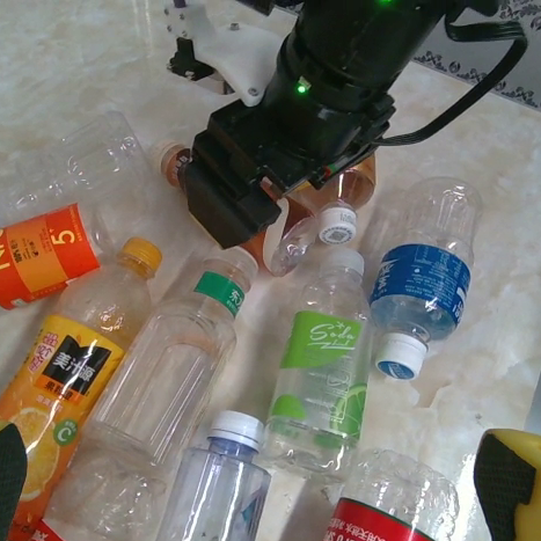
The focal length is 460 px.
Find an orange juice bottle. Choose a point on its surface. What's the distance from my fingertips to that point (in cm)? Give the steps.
Where the fingertips would meet: at (249, 448), depth ≈ 9.4 cm
Orange juice bottle: at (97, 317), depth ≈ 29.1 cm
Forward = object depth - fingertip depth = 29.1 - 9.4 = 19.7 cm
Right of the fingertips ≈ -9.6 cm
Down from the fingertips ≈ -1.1 cm
Straight-line distance = √(forward² + right² + down²) = √(19.7² + (-9.6)² + (-1.1)²) = 21.9 cm
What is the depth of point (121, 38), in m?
0.52
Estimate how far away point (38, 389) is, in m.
0.27
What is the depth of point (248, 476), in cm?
26.3
